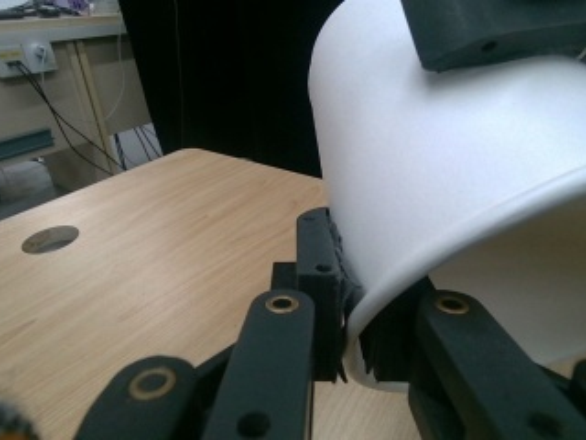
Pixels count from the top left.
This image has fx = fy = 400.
point (195, 77) depth from viewpoint = 137.8 cm
distance camera to point (462, 154) = 7.1 cm
point (41, 226) distance from viewpoint = 41.0 cm
closer: point (381, 224) or point (92, 241) = point (381, 224)
point (83, 343) camera range = 26.8 cm
lens-to-point (392, 363) distance = 8.3 cm
